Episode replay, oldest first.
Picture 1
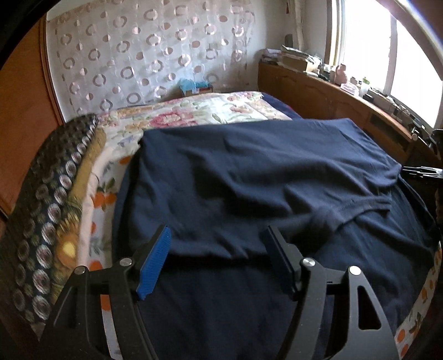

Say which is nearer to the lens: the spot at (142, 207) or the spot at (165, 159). the spot at (142, 207)
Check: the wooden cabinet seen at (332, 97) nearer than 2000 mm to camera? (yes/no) Yes.
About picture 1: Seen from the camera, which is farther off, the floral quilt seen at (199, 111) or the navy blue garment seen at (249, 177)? I think the floral quilt.
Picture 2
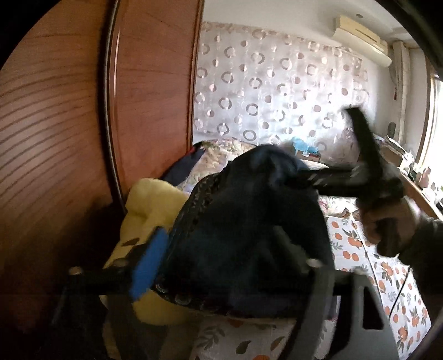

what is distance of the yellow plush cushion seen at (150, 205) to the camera About 336 mm.
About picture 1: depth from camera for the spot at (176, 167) Roughly 206 mm.
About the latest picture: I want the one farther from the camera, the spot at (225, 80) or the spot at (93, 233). I'd go with the spot at (225, 80).
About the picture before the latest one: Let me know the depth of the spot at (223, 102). Its depth is about 1073 mm.
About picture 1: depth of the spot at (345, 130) 296 mm.
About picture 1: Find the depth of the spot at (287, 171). It's roughly 201 mm from the lens.
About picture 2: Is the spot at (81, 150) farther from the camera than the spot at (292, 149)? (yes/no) No.
